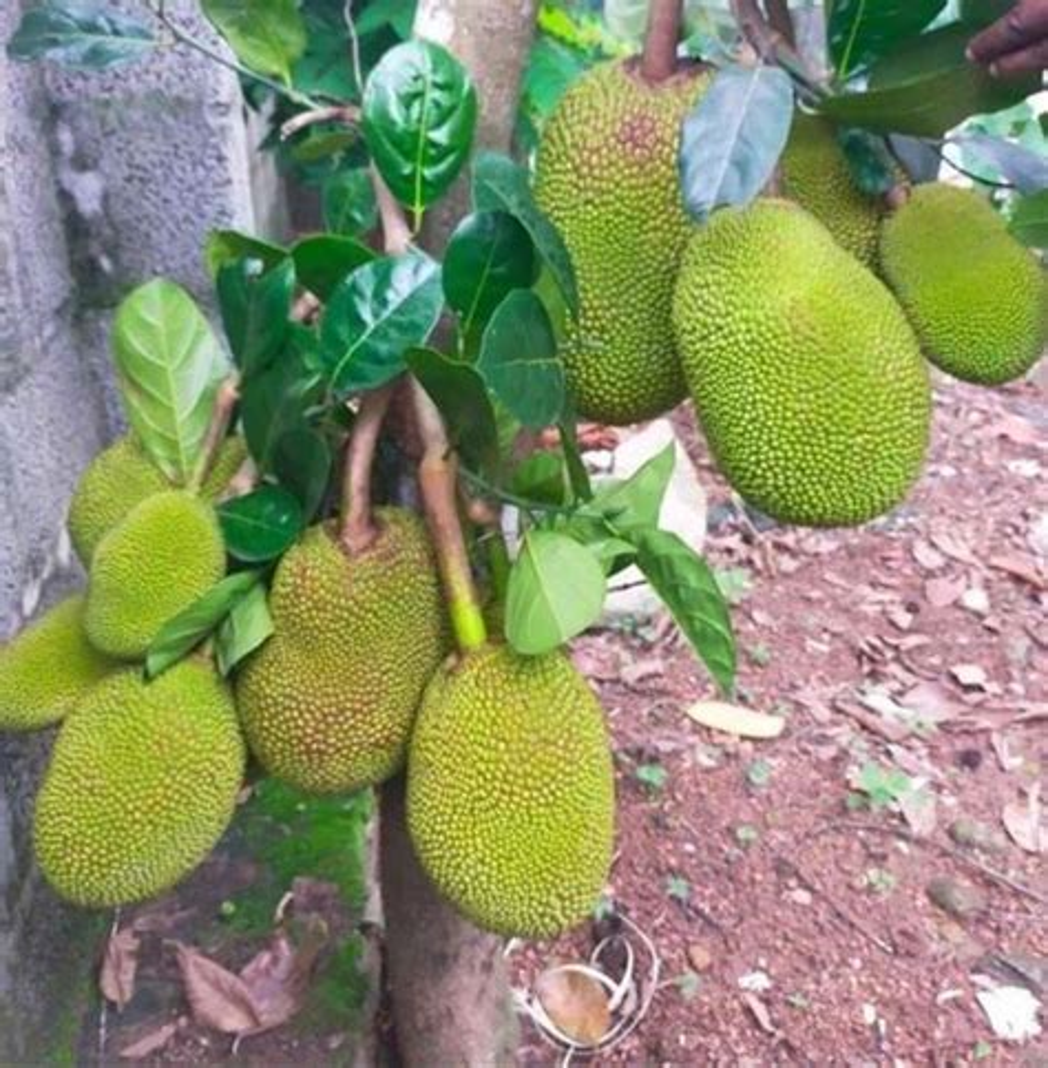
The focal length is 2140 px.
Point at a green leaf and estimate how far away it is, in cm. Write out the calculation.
Pixel: (927, 89)
Opposite edges: (821, 107), (1038, 76)
Size in pixels = √((1038 − 821)² + (107 − 76)²) = 219 px
Actual size ≈ 16.0 cm
Depth = focal length × actual size / size in pixels = 2140 × 16.0 / 219 = 156.3 cm
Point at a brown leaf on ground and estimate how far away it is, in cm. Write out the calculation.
Pixel: (120, 967)
Opposite edges: (118, 1009), (127, 927)
Size in pixels = √((127 − 118)² + (1009 − 927)²) = 82 px
Actual size ≈ 9.4 cm
Depth = focal length × actual size / size in pixels = 2140 × 9.4 / 82 = 245.3 cm
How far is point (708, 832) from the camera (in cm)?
316.2
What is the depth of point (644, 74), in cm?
161.7
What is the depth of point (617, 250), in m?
1.609
